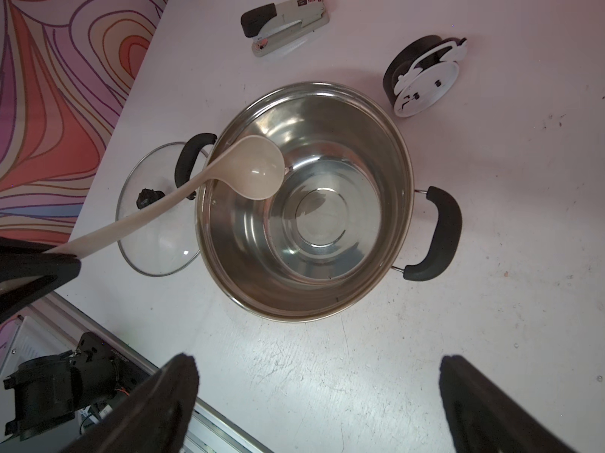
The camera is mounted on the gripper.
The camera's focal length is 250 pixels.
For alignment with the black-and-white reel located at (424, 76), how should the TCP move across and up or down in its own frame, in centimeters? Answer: 12.4 cm to the right; 10.2 cm up
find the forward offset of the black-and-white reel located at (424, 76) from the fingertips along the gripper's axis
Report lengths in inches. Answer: 11.7 in
